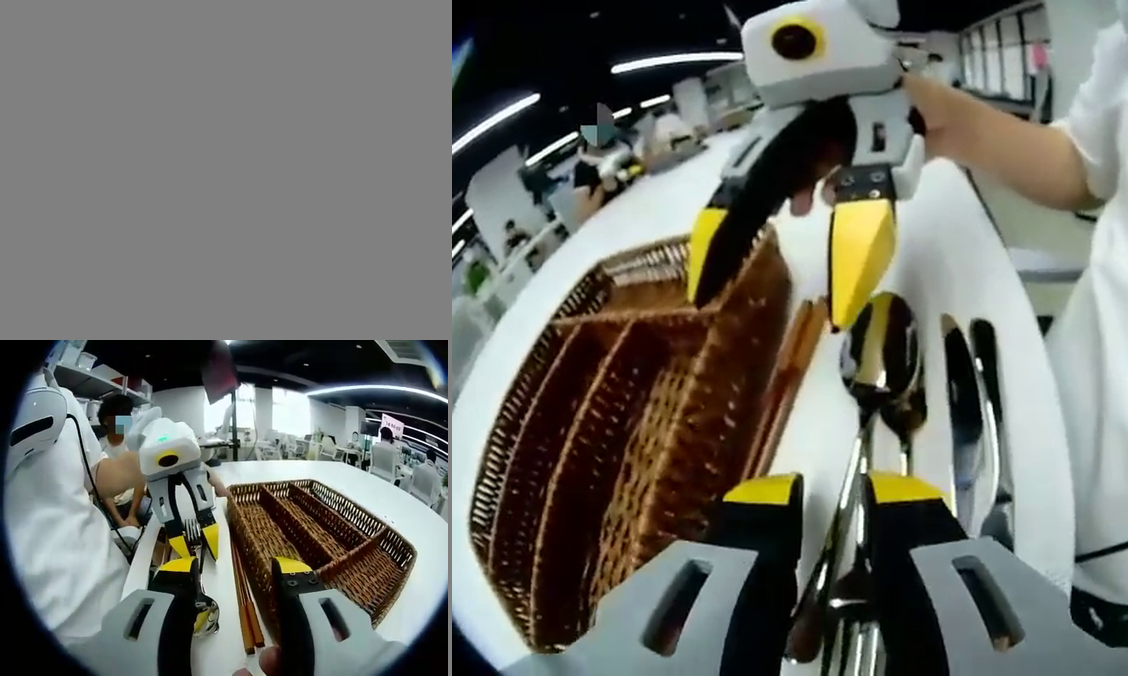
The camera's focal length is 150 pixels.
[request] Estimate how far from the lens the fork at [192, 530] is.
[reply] 10.4 in
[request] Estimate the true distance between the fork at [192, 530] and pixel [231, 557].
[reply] 3.8 in
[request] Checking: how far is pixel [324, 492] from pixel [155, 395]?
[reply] 180.2 in
